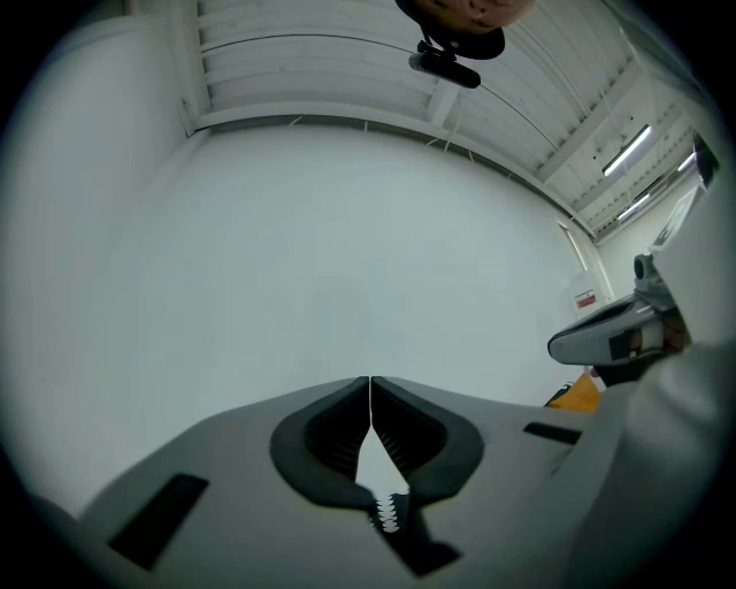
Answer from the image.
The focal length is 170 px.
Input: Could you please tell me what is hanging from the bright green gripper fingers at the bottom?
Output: The gripper fingers are actually black.
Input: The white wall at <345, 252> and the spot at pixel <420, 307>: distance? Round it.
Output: 33 centimetres.
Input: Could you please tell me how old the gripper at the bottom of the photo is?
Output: I'm afraid the gripper's age can't be told from this photo.
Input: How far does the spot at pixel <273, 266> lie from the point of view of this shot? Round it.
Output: 53 centimetres.
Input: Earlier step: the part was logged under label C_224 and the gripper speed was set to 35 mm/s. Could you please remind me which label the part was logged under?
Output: The part was logged under label C_224.
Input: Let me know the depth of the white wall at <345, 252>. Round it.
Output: 61 centimetres.
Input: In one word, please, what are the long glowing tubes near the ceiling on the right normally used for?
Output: Lighting
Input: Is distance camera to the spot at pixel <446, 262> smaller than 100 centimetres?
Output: Yep.
